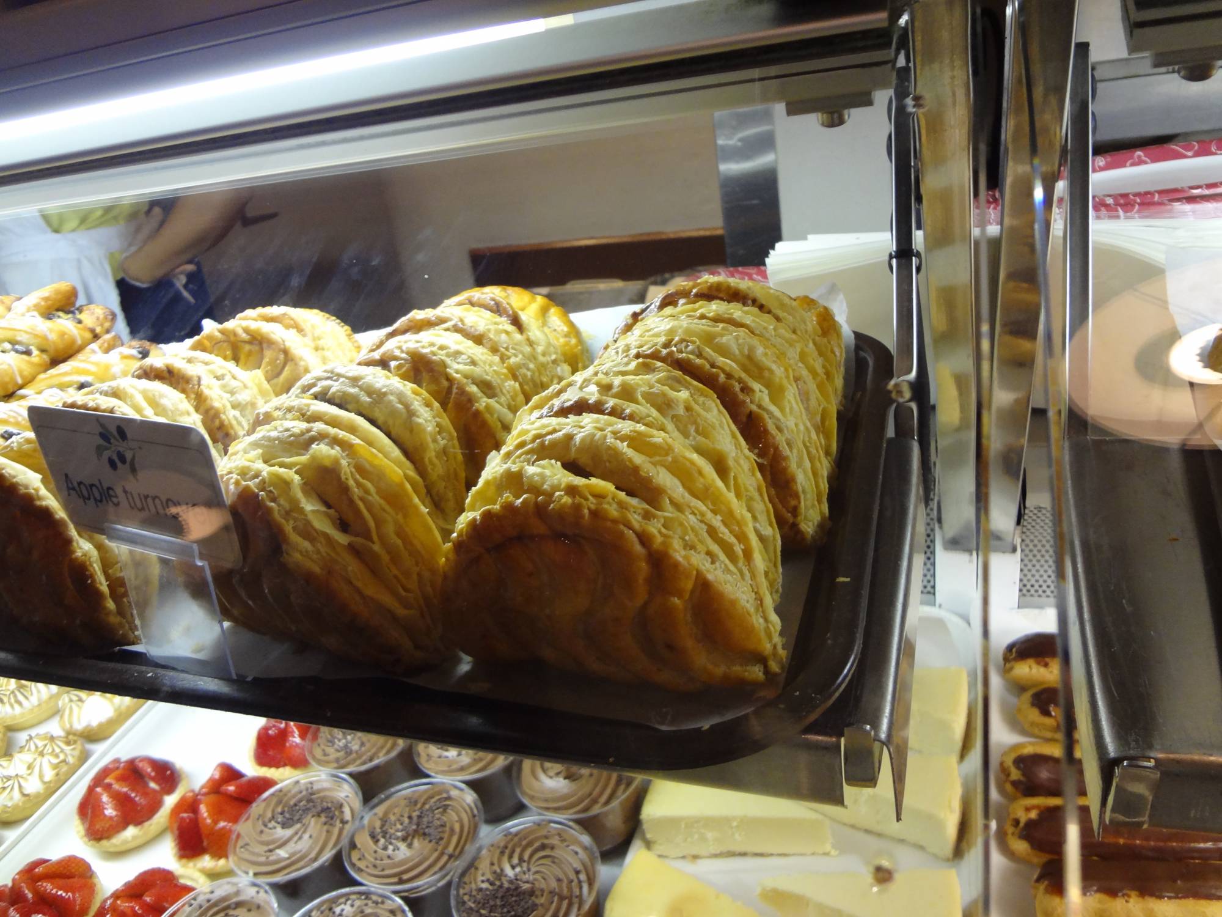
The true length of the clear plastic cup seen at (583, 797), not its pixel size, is 77 millimeters.
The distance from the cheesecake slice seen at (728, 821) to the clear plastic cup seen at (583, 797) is 87 millimeters.
